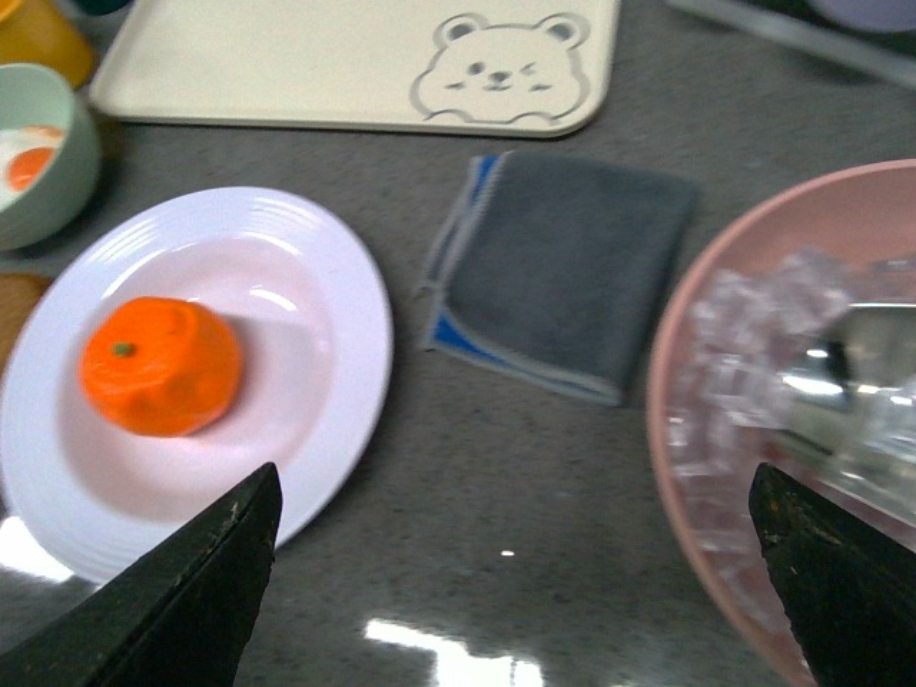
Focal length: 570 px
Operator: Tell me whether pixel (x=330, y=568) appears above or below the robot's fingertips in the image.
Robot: Below.
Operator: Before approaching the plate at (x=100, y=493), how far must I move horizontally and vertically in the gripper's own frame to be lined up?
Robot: 19.1 centimeters left / 13.7 centimeters down.
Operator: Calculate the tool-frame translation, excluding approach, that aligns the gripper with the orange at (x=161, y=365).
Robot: 15.1 centimeters left / 7.2 centimeters down.
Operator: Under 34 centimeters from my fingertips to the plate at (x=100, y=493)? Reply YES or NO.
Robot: YES.
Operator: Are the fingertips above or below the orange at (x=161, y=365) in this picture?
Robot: Below.
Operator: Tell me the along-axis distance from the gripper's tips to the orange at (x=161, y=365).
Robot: 15.5 centimeters.
